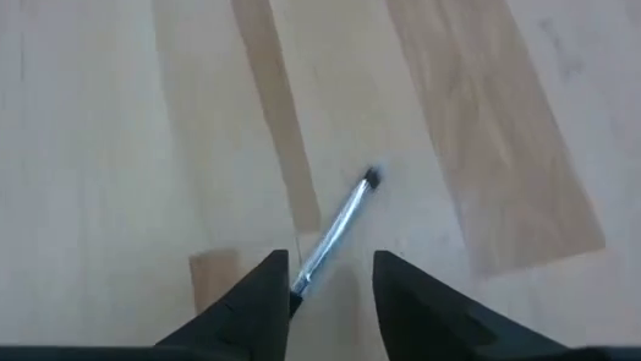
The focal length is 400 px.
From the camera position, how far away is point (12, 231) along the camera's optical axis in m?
0.12

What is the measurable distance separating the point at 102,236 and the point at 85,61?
0.07 meters

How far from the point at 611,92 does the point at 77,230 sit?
193 mm

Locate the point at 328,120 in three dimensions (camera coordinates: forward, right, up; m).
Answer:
(0.141, 0.003, 0.021)

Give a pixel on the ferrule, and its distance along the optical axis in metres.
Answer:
(317, 261), 0.126 metres

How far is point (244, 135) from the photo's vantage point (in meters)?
0.14

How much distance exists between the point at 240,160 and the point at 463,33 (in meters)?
0.10

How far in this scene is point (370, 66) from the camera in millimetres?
149

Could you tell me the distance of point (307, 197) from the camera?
13.2 cm

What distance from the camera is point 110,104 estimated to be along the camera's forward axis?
0.14 meters

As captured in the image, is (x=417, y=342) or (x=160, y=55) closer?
(x=417, y=342)

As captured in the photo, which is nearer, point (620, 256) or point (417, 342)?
point (417, 342)

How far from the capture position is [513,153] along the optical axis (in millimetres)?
143

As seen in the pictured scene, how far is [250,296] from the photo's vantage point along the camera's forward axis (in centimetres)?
7.5

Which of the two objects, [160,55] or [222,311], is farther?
[160,55]

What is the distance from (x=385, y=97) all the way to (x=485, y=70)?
3.9cm

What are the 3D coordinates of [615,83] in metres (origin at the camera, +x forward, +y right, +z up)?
(0.155, 0.109, 0.036)

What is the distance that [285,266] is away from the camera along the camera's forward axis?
9.4 cm
